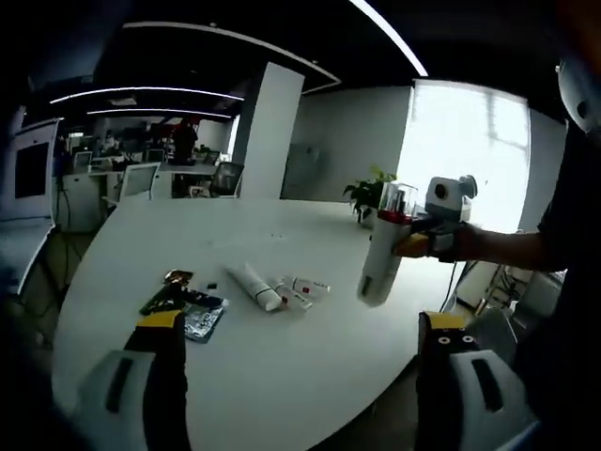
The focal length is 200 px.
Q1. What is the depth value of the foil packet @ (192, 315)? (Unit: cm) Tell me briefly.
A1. Looking through the camera, the foil packet @ (192, 315) is about 29.6 cm away.

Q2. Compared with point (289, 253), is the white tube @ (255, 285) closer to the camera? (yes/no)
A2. yes

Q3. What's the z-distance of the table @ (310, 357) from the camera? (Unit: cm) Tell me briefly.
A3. The table @ (310, 357) lies at roughly 27.7 cm from the camera.

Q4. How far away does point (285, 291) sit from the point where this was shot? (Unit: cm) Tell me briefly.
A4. Measured from the camera, point (285, 291) is 40.3 cm away.

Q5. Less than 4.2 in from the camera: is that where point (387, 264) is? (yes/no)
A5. no

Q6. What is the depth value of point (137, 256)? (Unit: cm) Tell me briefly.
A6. In camera coordinates, point (137, 256) has a depth of 40.1 cm.

